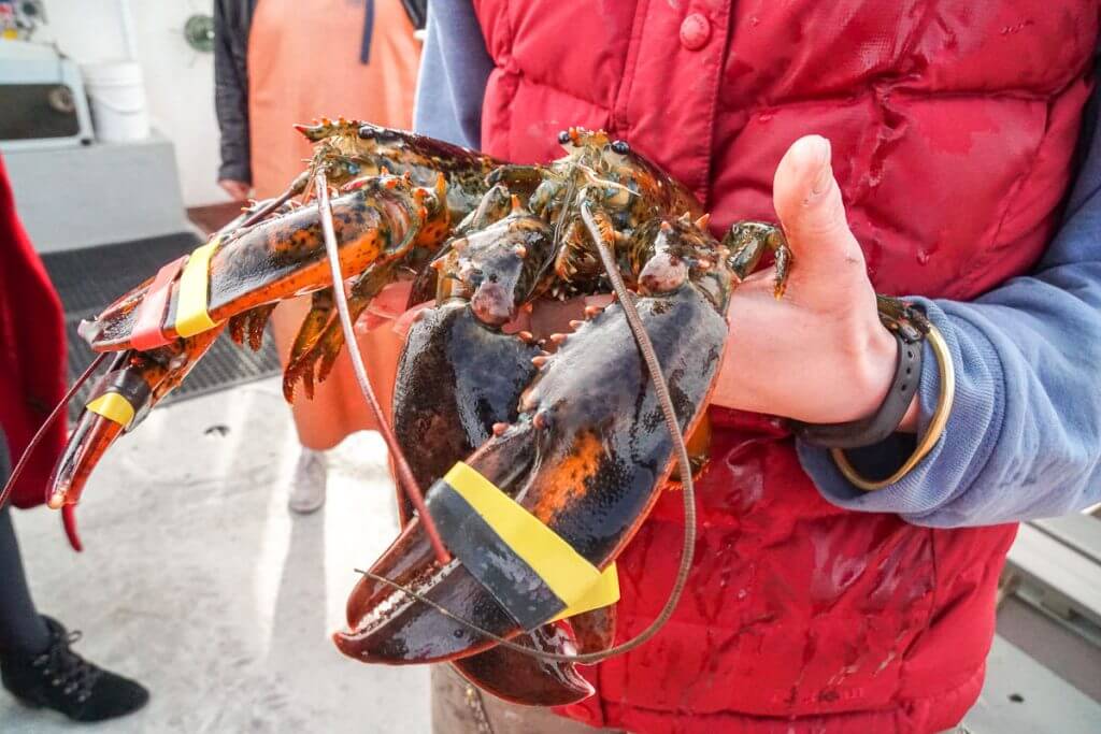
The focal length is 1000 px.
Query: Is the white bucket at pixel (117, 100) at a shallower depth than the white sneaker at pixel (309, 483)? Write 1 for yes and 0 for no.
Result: 0
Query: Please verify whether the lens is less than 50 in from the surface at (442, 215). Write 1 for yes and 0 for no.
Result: 1
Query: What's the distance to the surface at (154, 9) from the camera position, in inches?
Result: The camera is 171 in from the surface at (154, 9).
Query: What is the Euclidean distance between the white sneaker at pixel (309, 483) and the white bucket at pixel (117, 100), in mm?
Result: About 2439 mm apart.
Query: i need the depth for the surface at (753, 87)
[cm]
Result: Close to 81 cm.
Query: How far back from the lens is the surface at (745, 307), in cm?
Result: 73 cm, roughly.
